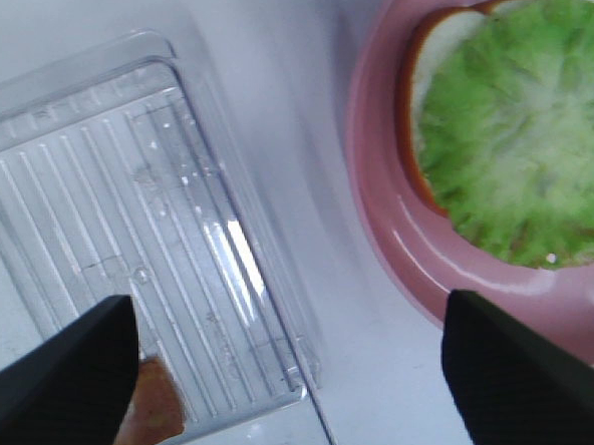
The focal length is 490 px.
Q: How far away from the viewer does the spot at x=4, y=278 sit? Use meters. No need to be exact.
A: It's 0.25 m away.
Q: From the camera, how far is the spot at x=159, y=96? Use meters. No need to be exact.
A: The camera is 0.23 m from the spot at x=159, y=96.
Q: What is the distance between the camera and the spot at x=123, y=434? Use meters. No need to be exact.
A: Looks like 0.26 m.
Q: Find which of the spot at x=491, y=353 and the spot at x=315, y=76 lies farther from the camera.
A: I'd go with the spot at x=315, y=76.
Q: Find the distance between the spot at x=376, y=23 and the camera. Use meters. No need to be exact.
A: I'd say 0.20 m.
